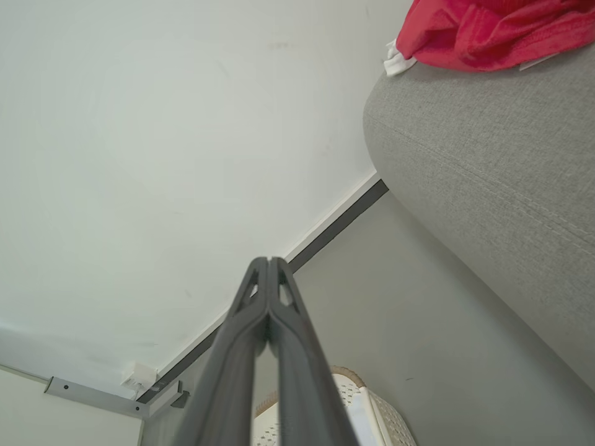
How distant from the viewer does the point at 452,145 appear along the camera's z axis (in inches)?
10.85

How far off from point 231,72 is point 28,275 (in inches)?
29.41

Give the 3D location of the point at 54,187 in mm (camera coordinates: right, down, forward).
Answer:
(-551, -83, 636)

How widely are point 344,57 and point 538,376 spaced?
2.078 feet

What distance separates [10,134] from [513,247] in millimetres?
842

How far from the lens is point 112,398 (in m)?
0.84

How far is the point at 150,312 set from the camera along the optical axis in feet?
2.88

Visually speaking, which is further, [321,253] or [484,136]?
[321,253]

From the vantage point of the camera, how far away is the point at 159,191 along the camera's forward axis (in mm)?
696

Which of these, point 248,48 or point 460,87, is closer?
point 460,87

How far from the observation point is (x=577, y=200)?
0.595ft

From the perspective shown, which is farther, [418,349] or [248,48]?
[248,48]

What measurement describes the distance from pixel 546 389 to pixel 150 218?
80.3 centimetres

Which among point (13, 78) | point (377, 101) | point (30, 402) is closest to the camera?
point (377, 101)

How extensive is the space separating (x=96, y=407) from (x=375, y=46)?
1195 millimetres

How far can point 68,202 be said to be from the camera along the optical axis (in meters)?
0.66

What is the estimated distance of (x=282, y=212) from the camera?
794 mm

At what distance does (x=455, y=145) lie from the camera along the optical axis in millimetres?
273

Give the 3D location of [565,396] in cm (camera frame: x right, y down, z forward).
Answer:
(33.6, 21.5, 36.7)

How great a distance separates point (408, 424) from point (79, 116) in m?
0.83

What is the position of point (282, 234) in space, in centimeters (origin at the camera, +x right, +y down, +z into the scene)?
(-4.2, 3.1, 82.8)

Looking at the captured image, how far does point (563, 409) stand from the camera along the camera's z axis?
0.36 m

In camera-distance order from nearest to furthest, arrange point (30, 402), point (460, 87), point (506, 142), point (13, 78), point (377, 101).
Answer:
point (506, 142) → point (460, 87) → point (377, 101) → point (13, 78) → point (30, 402)
